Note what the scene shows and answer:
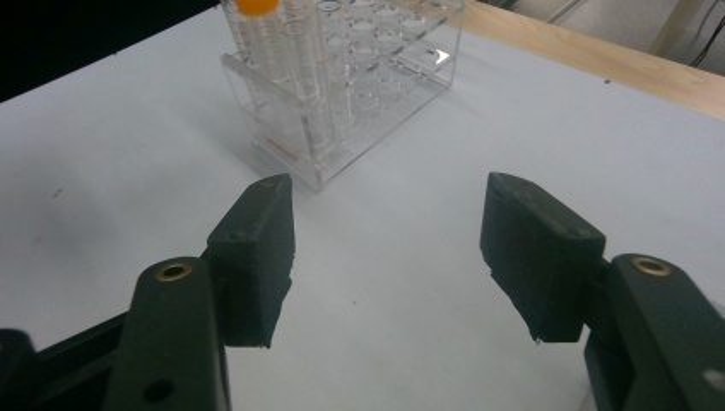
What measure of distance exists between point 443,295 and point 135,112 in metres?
0.296

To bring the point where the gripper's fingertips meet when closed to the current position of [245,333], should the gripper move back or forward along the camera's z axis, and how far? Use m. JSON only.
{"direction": "back", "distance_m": 0.035}

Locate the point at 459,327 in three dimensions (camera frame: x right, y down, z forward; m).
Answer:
(0.051, 0.065, 0.196)

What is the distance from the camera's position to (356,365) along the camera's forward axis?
0.614 ft

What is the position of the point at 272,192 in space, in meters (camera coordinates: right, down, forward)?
(-0.022, -0.003, 0.093)

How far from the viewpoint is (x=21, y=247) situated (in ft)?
0.787

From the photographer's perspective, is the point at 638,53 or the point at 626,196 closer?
the point at 626,196

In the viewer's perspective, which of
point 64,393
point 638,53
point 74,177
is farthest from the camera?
point 638,53

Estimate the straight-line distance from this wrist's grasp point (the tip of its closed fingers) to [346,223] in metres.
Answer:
0.129

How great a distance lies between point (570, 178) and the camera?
0.828 ft

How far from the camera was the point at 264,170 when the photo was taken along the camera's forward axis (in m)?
0.271

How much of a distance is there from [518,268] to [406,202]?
0.160 metres

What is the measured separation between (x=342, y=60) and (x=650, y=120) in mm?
239

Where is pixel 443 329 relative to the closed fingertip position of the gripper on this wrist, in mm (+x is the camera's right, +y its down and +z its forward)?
(34, 59, 84)

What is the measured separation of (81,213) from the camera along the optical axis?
0.835 ft

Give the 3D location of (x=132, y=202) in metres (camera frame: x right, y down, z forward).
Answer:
(-0.160, -0.002, 0.258)

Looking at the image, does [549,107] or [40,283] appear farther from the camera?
[549,107]

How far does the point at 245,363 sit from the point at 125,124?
0.237 meters

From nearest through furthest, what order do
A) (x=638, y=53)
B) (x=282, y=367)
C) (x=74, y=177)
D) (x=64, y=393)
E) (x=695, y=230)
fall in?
(x=64, y=393), (x=282, y=367), (x=695, y=230), (x=74, y=177), (x=638, y=53)

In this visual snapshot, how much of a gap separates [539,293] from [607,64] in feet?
1.251

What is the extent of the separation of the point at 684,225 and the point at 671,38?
1.461 metres

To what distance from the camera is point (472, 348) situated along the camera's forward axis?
189mm

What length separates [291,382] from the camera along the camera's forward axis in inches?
7.24

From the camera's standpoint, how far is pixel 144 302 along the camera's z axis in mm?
63

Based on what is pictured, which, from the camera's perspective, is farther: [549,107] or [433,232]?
[549,107]

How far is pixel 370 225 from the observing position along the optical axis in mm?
238

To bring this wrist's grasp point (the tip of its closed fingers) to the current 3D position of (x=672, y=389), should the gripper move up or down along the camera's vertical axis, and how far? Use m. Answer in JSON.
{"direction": "down", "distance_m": 0.017}
